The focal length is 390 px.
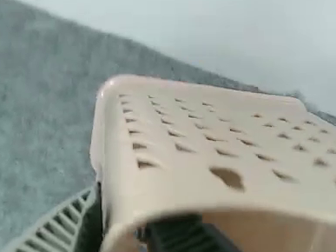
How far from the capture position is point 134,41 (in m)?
0.312

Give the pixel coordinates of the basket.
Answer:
(243, 169)

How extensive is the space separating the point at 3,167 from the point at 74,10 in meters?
0.139

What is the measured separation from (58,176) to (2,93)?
0.239 ft

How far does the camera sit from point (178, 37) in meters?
0.323

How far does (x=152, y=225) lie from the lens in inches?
4.06

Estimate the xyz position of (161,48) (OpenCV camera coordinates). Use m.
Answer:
(-0.006, -0.062, 0.319)

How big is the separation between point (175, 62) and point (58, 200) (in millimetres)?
140

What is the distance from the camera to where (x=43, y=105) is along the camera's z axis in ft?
0.891

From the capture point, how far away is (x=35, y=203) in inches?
9.59

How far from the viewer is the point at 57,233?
0.099 metres

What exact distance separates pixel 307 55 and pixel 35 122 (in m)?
0.214

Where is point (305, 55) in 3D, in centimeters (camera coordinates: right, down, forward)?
(10.8, -5.6, 31.7)

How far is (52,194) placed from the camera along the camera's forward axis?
248mm

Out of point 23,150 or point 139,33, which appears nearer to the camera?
point 23,150

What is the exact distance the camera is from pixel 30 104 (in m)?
0.270

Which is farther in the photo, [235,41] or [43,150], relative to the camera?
[235,41]
